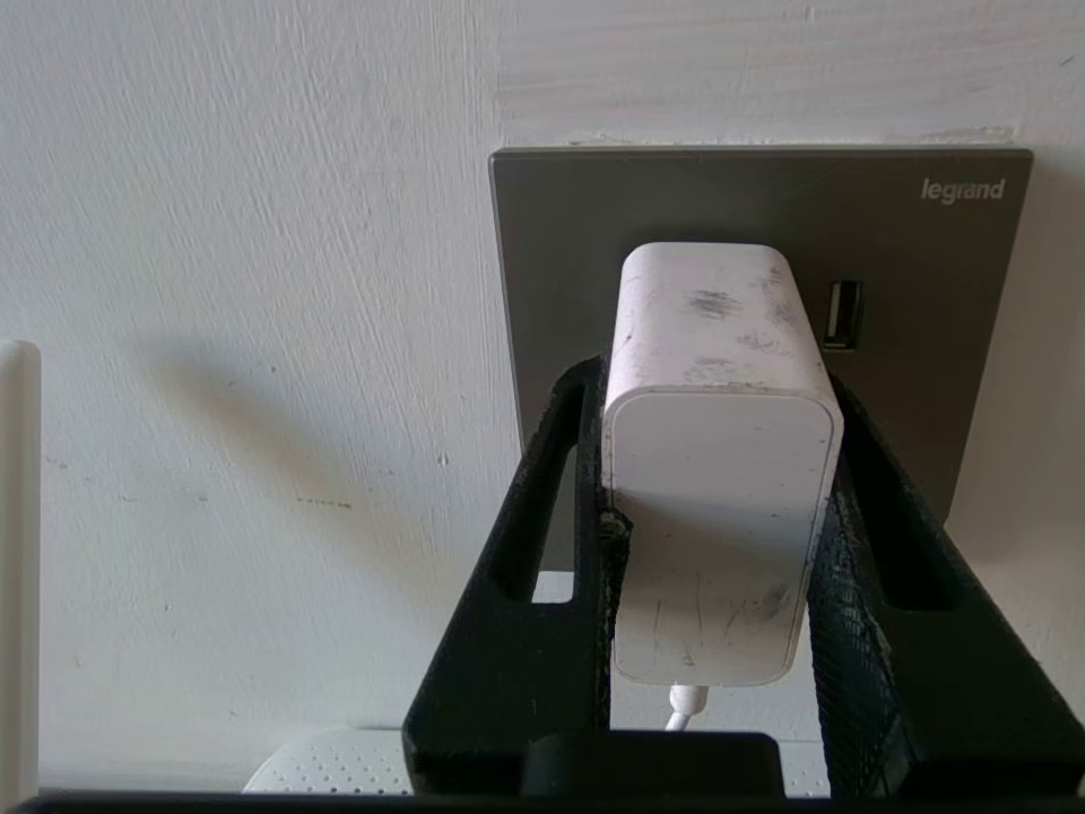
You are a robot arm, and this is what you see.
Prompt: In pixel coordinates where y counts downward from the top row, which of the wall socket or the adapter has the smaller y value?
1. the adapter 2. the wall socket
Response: 2. the wall socket

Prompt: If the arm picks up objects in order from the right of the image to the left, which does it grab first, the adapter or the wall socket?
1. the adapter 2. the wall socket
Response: 2. the wall socket

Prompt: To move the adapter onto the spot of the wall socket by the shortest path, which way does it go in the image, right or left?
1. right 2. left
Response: 1. right

